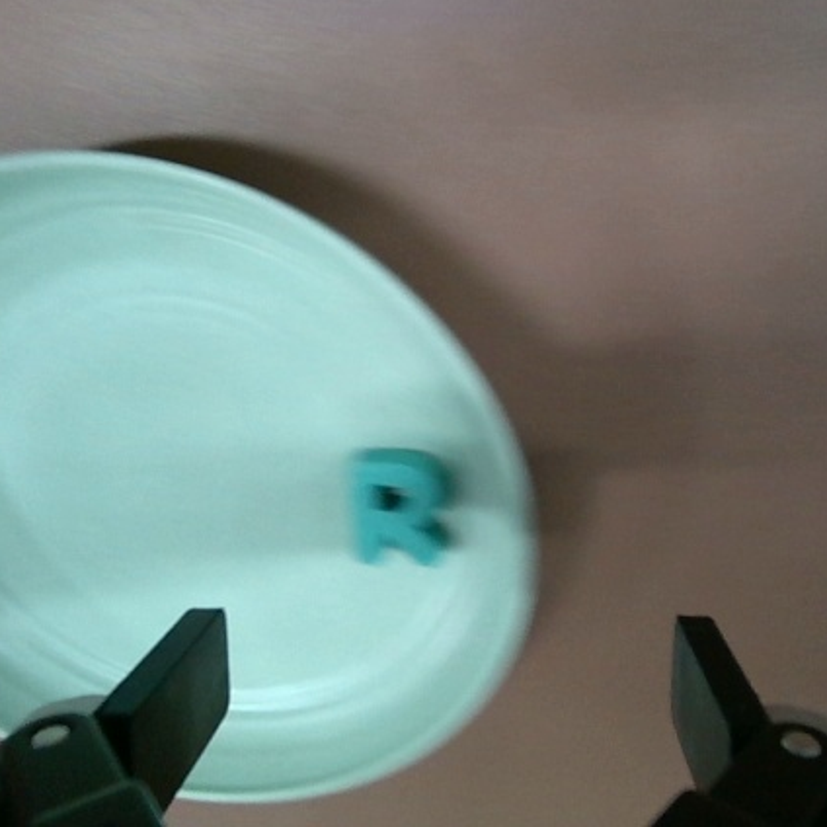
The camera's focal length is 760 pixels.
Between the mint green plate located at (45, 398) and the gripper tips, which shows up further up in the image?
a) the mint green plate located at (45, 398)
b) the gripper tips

a

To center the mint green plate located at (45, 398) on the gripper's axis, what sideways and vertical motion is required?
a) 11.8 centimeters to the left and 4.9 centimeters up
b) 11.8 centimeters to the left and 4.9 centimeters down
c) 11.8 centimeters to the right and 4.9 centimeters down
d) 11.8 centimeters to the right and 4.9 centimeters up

a

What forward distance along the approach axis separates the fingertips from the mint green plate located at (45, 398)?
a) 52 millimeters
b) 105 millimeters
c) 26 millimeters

a

